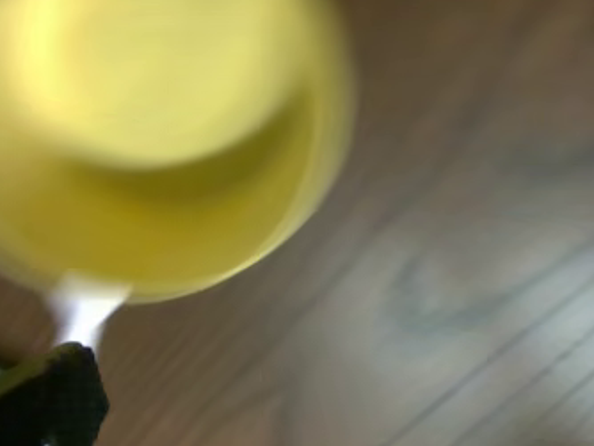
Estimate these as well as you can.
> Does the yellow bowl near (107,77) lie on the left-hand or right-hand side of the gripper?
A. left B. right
A.
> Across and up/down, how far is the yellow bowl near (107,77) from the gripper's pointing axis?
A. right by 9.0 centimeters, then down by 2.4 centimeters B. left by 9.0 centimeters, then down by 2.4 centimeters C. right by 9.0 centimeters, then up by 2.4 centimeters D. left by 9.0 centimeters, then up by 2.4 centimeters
D.
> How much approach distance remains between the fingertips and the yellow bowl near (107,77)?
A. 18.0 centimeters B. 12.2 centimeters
B.
